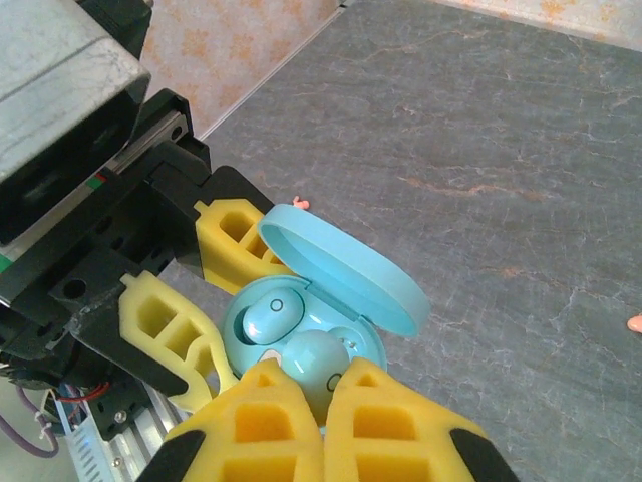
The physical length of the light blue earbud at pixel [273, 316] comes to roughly two centimetres.
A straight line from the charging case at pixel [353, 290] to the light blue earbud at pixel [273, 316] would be three centimetres long.
